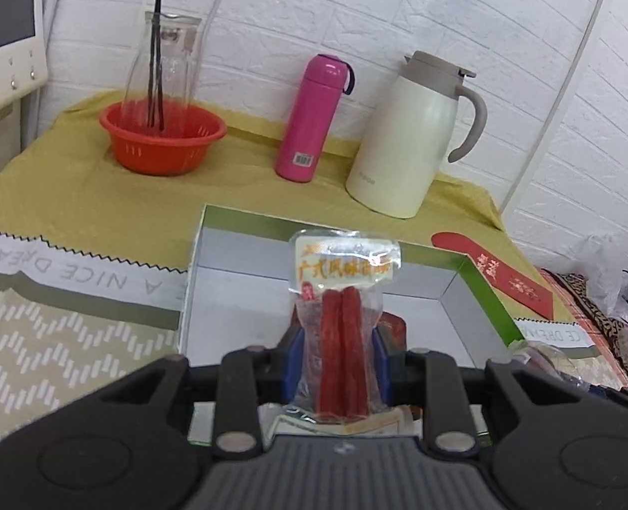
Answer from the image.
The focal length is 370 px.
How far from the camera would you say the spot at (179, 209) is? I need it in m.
Maybe 0.407 meters.
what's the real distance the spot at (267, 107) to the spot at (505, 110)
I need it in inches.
Estimated: 17.6 inches.
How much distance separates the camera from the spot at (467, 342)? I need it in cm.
35.6 centimeters from the camera.
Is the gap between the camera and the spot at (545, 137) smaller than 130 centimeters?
yes
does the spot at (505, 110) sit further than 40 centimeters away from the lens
yes
